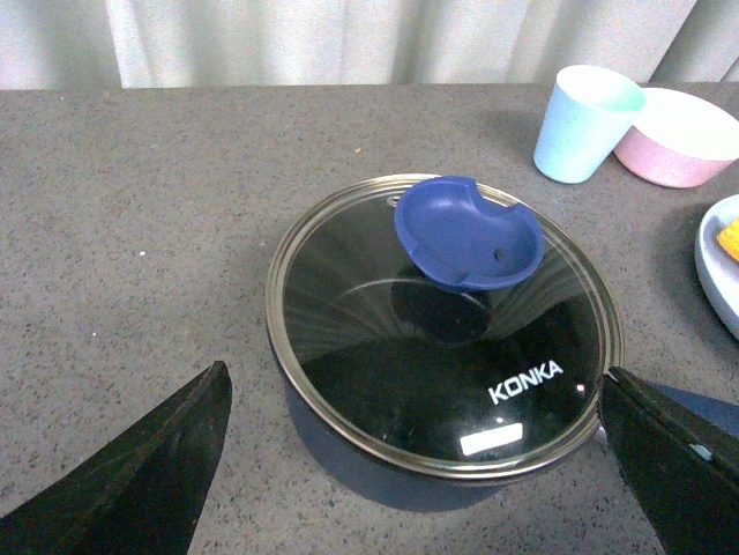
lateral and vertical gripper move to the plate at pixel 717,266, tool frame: 27.1 cm right; 10.1 cm down
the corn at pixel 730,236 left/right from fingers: 28.2 cm right
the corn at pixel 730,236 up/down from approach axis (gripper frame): 8.1 cm down
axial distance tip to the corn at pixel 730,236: 25.9 cm
